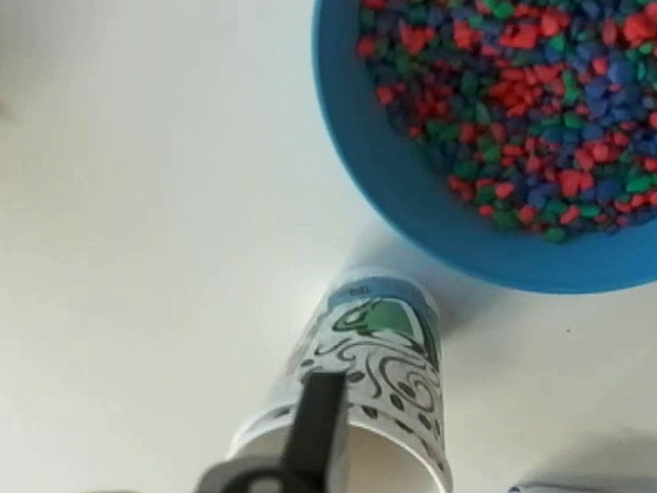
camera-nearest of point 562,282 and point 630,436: point 562,282
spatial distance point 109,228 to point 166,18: 0.109 m
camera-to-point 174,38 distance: 0.369 m
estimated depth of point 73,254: 0.436 m
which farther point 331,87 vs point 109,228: point 109,228
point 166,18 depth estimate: 0.365 m
